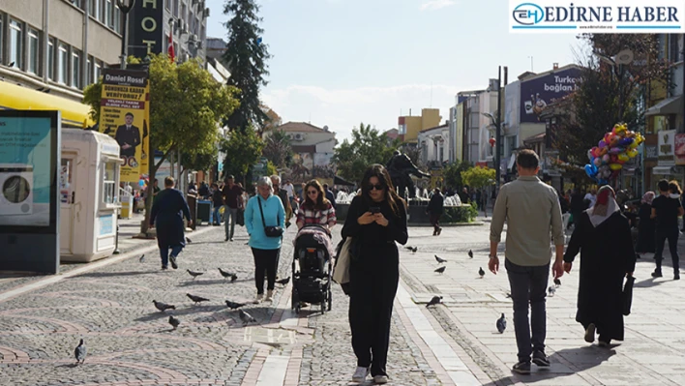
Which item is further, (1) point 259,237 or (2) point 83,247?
(2) point 83,247

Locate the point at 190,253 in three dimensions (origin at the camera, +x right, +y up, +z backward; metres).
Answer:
(-3.42, -1.37, -21.88)

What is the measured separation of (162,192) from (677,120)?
3576 centimetres

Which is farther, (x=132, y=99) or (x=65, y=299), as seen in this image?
(x=132, y=99)

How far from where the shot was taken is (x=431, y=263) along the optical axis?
20.5m

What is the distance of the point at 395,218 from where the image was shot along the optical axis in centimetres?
729

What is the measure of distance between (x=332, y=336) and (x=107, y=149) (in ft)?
34.0

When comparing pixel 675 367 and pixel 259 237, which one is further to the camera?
pixel 259 237

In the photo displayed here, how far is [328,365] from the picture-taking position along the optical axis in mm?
8242

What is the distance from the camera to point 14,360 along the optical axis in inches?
317

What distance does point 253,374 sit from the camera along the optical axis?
7688 millimetres

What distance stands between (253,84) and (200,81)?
133 feet

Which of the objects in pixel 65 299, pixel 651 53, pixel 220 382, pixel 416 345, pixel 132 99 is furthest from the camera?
pixel 651 53

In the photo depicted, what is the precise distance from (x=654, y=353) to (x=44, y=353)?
17.9ft

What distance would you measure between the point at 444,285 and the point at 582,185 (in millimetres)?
44850

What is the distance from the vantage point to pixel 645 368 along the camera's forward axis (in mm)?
8133

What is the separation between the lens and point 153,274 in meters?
16.7

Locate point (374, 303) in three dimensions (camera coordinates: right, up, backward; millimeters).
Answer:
(246, -837, -7387)

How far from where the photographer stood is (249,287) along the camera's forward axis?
14680 mm

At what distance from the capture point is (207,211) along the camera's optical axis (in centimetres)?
3819

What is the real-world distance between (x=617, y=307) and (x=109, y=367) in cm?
475

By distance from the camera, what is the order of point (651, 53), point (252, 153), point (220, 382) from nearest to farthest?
point (220, 382) → point (651, 53) → point (252, 153)

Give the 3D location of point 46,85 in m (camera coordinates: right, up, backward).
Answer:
(-9.58, 3.48, -31.56)
